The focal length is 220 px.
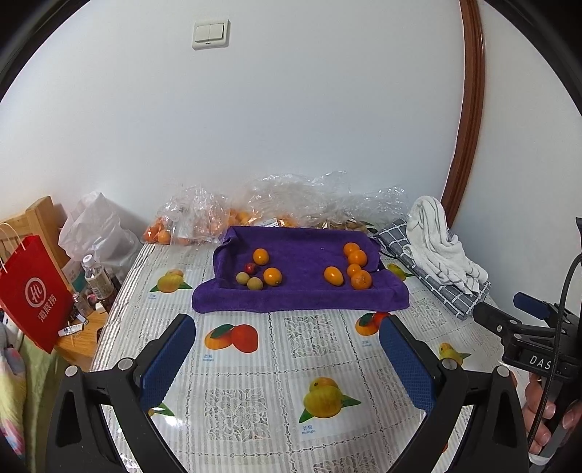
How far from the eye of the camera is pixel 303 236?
1.739 ft

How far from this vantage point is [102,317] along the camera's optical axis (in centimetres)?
45.9

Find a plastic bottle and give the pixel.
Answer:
(95,278)

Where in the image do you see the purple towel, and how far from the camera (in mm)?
(301, 295), 362 mm

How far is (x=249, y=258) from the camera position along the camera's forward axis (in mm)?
471

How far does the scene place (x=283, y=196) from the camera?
55.8 centimetres

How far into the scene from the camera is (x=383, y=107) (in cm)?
47.6

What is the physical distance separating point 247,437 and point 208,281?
0.252 metres

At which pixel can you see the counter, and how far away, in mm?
[262, 368], 284 mm

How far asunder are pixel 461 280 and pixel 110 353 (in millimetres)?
698

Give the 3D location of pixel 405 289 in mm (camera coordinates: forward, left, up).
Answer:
(391, -229, -72)

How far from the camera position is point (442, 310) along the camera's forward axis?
38.2 cm

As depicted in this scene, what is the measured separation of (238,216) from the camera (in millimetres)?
537

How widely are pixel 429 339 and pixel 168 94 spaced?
0.785m

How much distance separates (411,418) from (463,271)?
0.350m

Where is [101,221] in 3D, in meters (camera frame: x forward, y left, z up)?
(0.420, 0.477, 0.080)

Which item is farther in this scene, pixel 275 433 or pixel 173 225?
pixel 173 225

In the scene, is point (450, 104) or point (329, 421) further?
point (450, 104)

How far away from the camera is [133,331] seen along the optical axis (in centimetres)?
29.2

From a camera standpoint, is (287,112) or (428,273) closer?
(428,273)

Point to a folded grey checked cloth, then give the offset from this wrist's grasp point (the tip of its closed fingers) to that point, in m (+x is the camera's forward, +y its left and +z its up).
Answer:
[436,291], offset (0.282, -0.328, -0.050)
